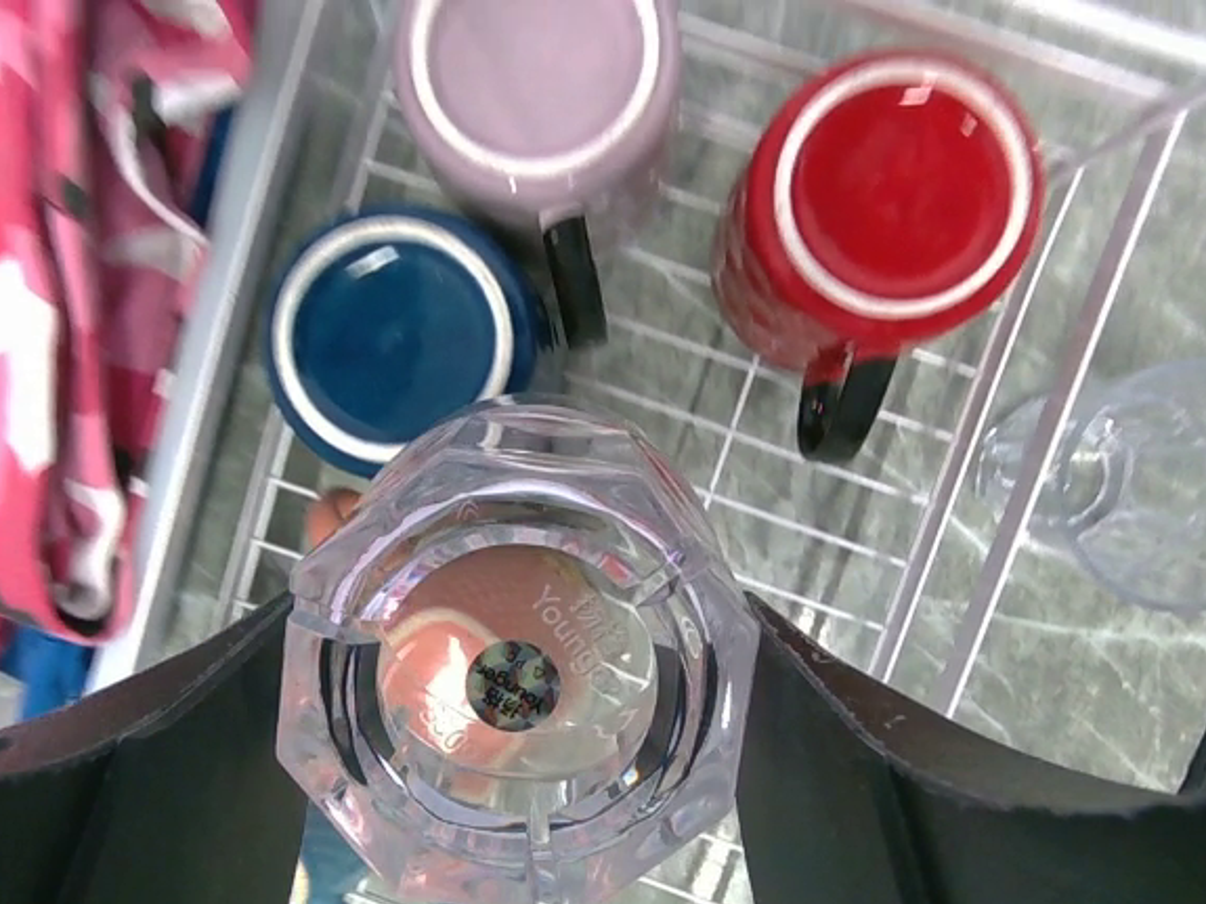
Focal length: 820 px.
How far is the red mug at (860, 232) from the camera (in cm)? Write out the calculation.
Actual size ≈ 7.6 cm
Edges: (760, 141), (960, 323)
Apparent size = √((960 - 760)² + (323 - 141)²) = 270 px
Distance = focal length × actual size / apparent size = 820 × 7.6 / 270 = 23.1 cm
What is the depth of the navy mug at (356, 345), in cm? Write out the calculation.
Actual size ≈ 8.0 cm
Edges: (273, 393), (510, 258)
Apparent size = √((510 - 273)² + (393 - 258)²) = 273 px
Distance = focal length × actual size / apparent size = 820 × 8.0 / 273 = 24.0 cm
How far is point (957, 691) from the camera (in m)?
0.26
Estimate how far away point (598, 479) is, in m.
0.12
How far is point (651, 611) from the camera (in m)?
0.11
